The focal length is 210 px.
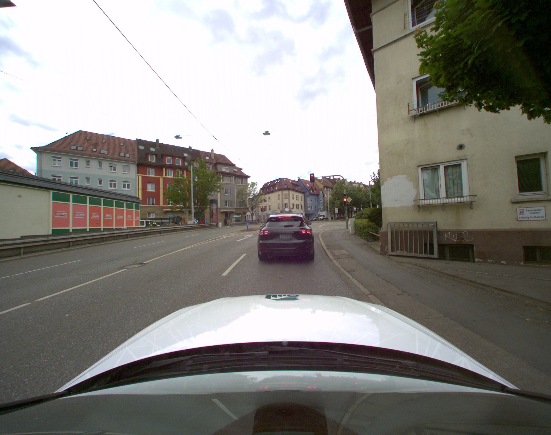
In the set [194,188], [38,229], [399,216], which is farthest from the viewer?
[194,188]

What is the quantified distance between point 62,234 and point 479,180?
18.1 metres

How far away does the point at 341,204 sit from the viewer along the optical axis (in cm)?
6437

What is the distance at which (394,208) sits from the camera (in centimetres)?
721

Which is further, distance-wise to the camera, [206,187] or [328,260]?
[206,187]

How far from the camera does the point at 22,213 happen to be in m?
10.7

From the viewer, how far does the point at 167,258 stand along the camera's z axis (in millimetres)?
7896

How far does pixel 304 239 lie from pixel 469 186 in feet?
16.7

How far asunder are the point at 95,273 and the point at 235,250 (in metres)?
4.72

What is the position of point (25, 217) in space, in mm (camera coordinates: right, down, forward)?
(-13373, 67, 10864)

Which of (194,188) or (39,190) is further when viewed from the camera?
(194,188)

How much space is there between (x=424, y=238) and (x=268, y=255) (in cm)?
506

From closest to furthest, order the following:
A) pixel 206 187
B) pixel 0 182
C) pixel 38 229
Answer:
pixel 0 182, pixel 38 229, pixel 206 187

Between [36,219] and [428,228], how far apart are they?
18.7 m

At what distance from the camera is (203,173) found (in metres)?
28.7

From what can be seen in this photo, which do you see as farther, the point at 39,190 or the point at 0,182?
the point at 39,190

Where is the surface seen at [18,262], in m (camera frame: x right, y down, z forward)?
(-10.25, 1.80, 8.10)

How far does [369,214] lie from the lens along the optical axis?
644 inches

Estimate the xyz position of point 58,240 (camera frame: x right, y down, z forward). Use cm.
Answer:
(-1142, 122, 1067)

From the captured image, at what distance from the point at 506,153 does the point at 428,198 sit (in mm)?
2059

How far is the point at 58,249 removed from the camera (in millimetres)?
10527

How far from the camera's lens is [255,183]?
2080 inches

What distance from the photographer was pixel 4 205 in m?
10.0
